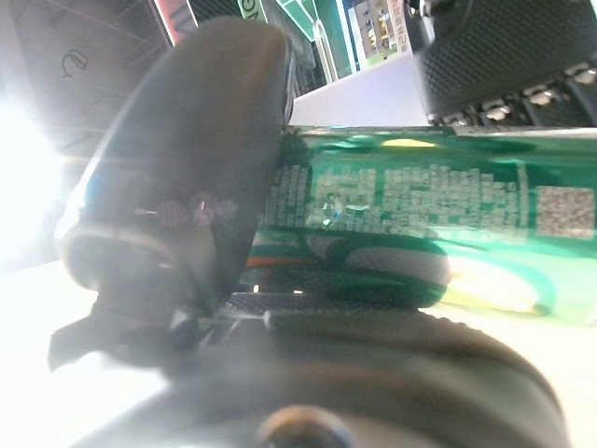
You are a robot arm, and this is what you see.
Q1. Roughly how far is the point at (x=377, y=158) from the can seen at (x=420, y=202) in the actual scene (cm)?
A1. 1.5

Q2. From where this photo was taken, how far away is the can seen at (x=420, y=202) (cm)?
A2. 6.7

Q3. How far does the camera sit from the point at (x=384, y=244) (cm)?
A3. 6.7

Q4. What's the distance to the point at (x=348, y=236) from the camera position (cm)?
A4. 6.8

